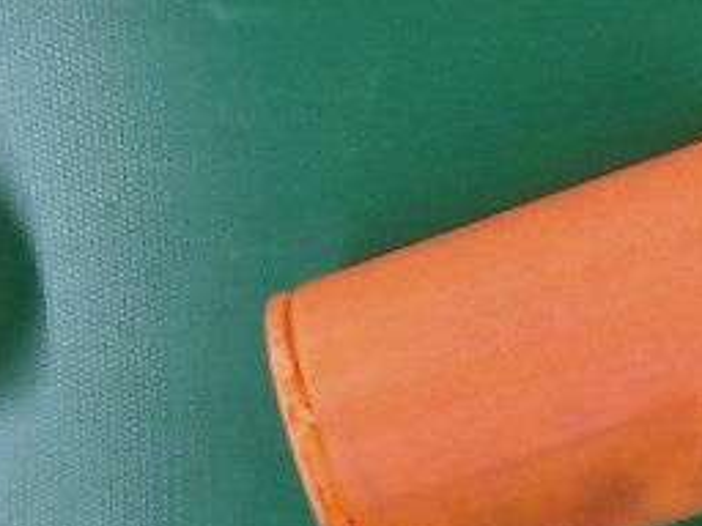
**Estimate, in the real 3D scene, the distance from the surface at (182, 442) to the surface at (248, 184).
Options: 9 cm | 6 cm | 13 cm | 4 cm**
4 cm

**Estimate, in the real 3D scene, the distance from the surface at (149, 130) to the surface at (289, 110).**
2 cm

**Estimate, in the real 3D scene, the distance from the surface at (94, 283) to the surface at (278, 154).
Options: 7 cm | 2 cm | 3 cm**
3 cm

